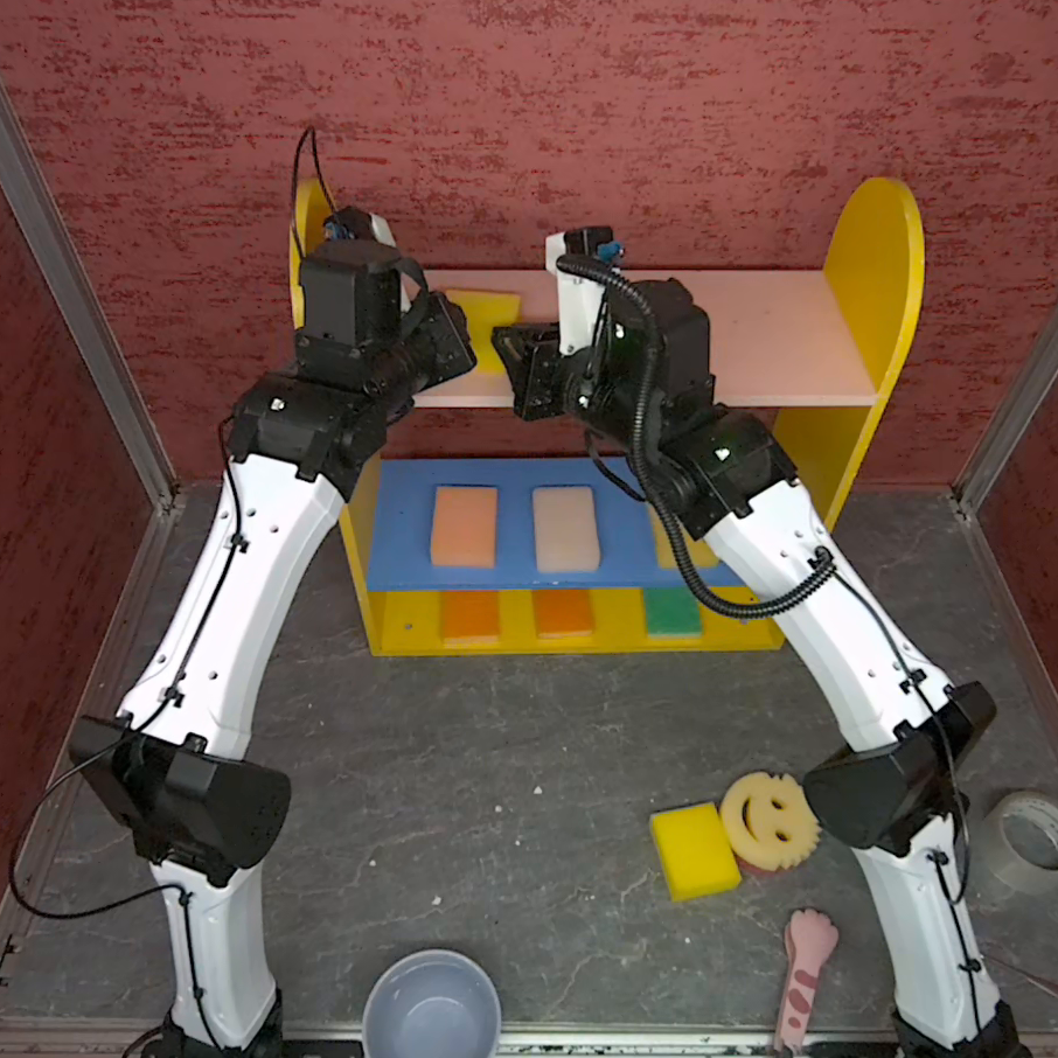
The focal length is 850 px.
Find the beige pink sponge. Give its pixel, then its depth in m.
(568, 537), 0.975 m
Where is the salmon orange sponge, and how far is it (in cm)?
(466, 520), 97.2 cm
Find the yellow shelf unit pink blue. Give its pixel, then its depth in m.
(451, 554), 0.947 m
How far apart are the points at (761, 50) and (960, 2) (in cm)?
18.2
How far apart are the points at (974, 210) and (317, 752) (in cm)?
96.2
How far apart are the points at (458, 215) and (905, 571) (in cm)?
74.4
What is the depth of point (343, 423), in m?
0.533
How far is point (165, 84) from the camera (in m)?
0.849
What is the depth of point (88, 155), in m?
0.902
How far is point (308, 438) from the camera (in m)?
0.527
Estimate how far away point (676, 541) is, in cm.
56.6
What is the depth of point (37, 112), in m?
0.875
